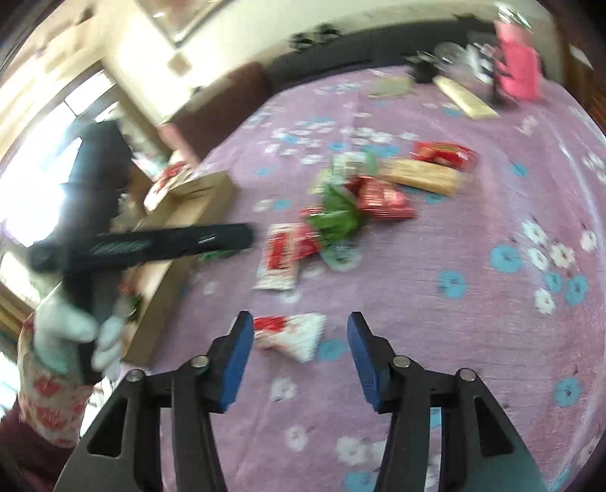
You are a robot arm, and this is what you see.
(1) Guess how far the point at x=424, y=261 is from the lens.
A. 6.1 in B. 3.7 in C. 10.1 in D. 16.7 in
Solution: A
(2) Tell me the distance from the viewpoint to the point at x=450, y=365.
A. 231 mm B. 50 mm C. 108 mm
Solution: C
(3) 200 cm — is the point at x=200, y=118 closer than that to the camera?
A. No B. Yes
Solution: B
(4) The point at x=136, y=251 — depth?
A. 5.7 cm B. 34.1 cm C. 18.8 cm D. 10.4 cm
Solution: D
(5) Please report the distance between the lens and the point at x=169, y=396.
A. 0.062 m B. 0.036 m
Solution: A
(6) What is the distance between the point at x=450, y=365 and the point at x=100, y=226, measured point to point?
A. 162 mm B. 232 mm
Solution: B
